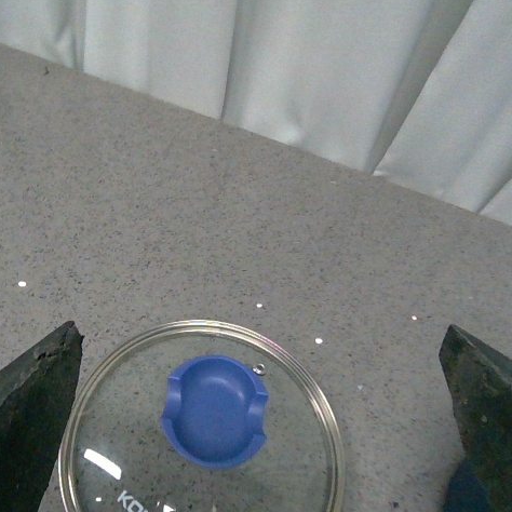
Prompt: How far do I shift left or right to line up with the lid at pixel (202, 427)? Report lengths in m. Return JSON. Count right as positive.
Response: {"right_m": -0.018}

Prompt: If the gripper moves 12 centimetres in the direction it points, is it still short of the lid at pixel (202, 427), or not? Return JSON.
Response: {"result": false}

